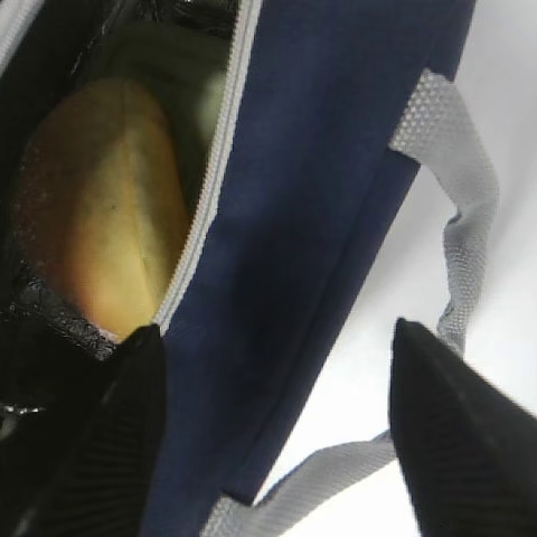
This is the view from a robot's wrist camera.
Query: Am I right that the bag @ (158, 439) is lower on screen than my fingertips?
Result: Yes.
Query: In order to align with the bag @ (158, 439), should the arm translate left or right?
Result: Easy: left.
